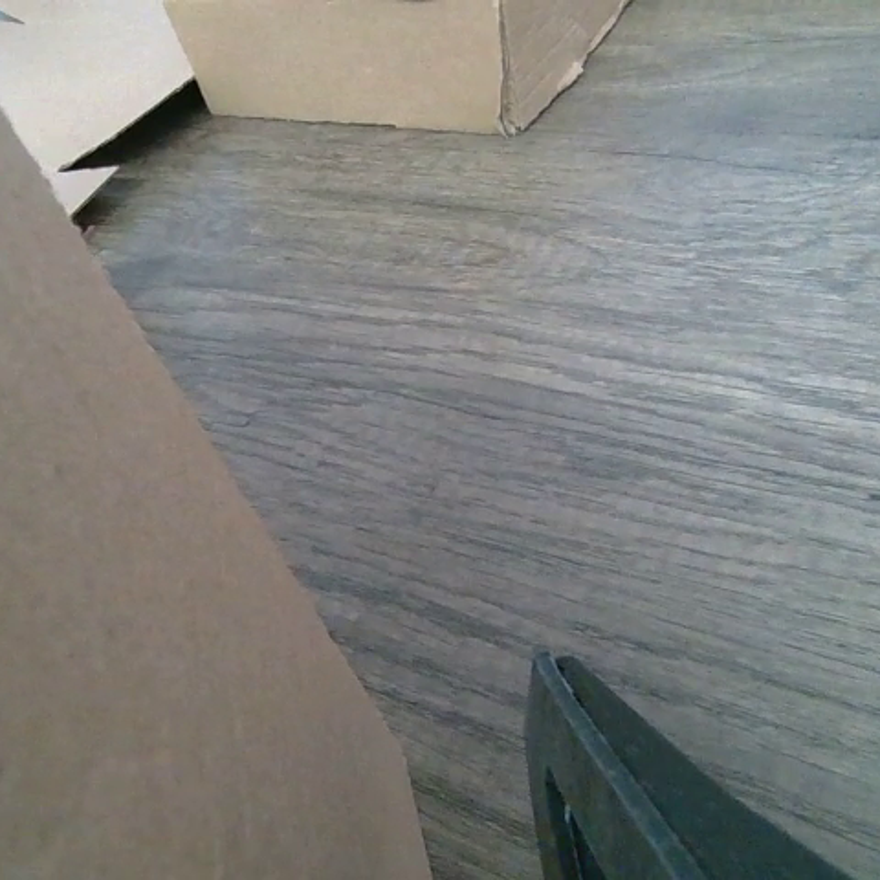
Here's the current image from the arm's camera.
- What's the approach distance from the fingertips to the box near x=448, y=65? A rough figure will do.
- Roughly 10 in
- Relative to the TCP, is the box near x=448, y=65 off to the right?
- Yes
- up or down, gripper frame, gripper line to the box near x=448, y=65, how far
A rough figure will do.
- 3 in up
